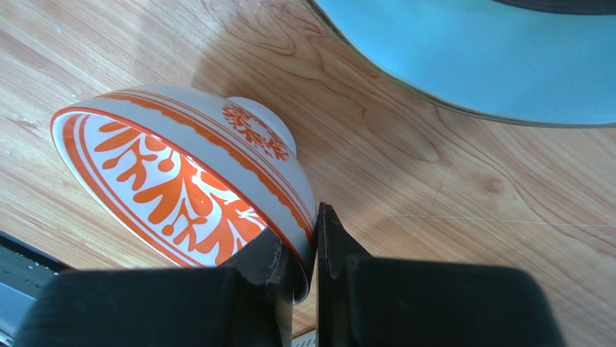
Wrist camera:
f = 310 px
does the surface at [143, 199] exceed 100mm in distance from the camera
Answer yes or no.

Yes

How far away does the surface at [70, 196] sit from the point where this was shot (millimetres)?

256

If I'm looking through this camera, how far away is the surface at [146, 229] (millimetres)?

158

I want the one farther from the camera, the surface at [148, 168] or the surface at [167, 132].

surface at [148, 168]

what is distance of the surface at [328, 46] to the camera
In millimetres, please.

130

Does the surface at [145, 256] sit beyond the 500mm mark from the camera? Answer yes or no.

No

